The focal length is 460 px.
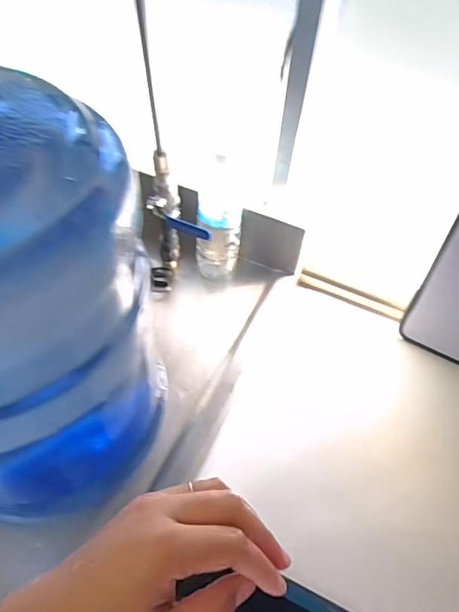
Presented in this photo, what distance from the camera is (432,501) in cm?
57.2

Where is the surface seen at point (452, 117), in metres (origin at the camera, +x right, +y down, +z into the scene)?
(0.256, -0.217, 0.534)

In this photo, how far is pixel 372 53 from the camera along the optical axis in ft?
1.70

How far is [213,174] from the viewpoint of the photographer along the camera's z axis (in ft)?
2.09

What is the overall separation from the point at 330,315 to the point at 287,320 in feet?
0.25

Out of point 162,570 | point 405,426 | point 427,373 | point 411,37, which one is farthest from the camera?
point 427,373

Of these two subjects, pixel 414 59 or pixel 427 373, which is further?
pixel 427 373

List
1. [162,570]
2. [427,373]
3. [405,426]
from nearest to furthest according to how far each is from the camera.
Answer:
[162,570] → [405,426] → [427,373]

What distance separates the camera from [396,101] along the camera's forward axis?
54.7cm

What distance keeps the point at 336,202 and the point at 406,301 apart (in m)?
0.18

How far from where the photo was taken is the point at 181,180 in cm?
62.2

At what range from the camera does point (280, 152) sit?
64.3 cm

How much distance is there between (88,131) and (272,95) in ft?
1.24

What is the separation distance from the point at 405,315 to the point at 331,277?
0.13 metres

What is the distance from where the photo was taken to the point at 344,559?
51.2 centimetres

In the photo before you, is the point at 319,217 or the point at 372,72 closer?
the point at 372,72

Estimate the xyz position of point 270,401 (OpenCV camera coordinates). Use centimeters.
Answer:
(5.1, 12.0, 58.3)

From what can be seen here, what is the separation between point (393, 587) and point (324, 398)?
221 millimetres

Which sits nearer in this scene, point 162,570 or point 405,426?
point 162,570

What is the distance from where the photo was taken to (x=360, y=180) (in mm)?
639

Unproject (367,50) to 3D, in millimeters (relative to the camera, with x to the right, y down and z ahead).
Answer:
(154, -285, 518)

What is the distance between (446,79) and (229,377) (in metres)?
0.43

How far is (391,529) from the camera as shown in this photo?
1.781 feet
